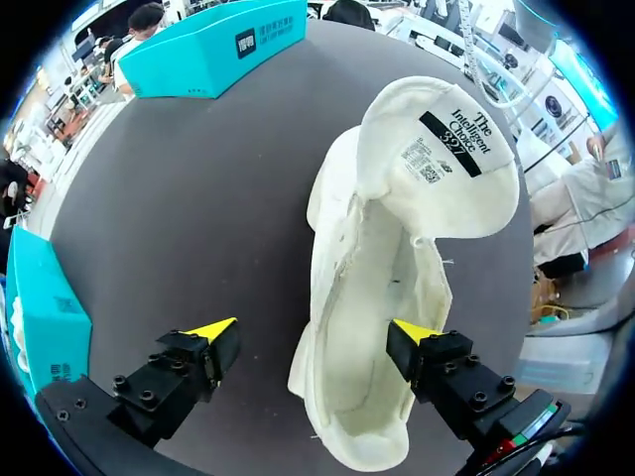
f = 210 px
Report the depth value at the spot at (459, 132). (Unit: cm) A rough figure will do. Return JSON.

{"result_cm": 6}

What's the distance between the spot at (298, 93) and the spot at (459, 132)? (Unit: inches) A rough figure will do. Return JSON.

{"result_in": 12}

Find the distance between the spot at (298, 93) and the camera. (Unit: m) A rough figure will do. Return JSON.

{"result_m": 0.28}

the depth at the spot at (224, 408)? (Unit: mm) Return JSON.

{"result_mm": 154}

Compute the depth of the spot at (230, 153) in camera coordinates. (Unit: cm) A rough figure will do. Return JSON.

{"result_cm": 24}

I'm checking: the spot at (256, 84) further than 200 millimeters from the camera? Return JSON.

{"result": true}

